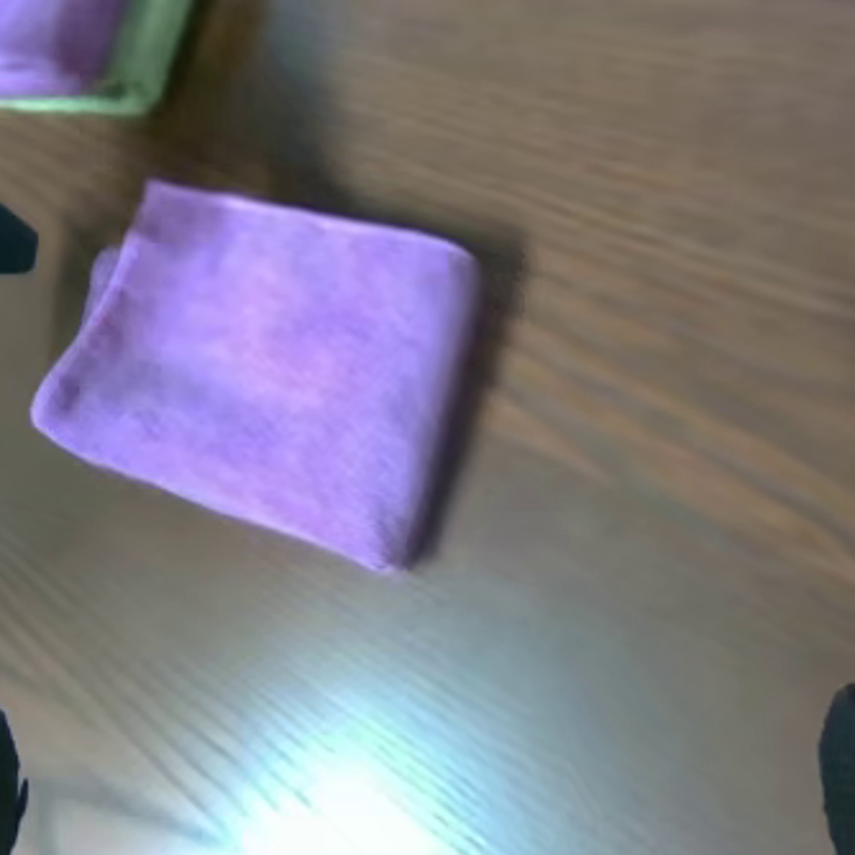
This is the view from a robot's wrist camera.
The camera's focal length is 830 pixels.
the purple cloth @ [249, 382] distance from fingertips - 22 centimeters
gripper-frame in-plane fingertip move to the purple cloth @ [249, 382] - left 6 centimeters; down 3 centimeters
